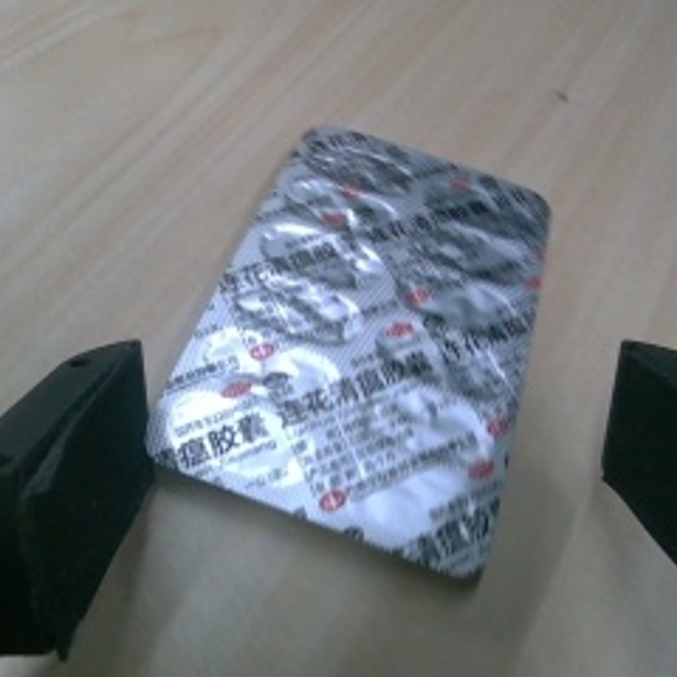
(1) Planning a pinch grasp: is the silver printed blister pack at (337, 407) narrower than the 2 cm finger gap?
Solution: No
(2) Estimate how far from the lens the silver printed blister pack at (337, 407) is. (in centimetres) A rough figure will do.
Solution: 10
